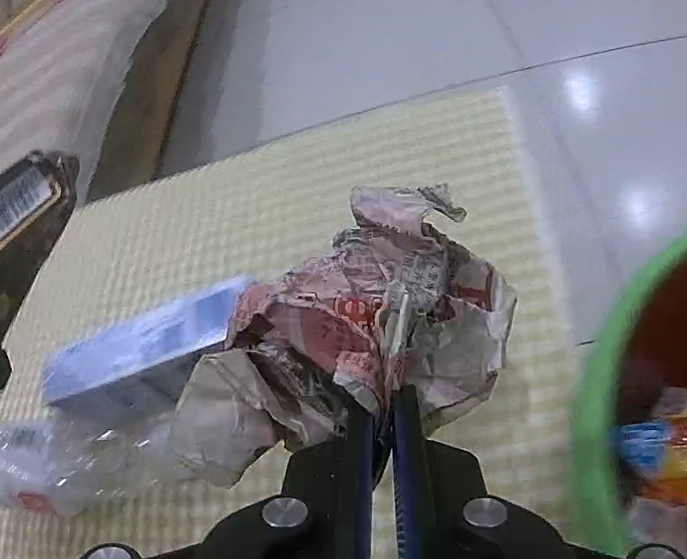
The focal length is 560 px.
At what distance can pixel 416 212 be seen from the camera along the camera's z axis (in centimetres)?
14.8

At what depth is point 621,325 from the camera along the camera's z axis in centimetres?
21.9

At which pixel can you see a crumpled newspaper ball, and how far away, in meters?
[377,319], 0.131 meters

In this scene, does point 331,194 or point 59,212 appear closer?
point 59,212

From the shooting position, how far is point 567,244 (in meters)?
0.78

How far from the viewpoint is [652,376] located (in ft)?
0.95

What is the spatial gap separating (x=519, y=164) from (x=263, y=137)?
0.91 metres

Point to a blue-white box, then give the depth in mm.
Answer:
(150, 346), 288 mm

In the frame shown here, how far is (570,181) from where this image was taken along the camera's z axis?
83.4cm

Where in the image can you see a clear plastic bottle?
(59, 464)

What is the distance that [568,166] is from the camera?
847mm

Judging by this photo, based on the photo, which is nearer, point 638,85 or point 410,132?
point 410,132

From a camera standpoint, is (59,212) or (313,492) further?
(59,212)

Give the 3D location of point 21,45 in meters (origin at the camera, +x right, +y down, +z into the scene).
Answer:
(-0.783, -0.551, 1.099)

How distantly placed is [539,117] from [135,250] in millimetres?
770

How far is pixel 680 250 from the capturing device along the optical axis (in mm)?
232

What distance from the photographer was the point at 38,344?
0.40 metres

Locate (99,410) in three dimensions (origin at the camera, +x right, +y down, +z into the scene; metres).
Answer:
(-0.141, 0.075, 0.294)

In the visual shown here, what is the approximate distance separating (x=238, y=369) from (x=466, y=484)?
61 mm

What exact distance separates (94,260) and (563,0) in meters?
1.15
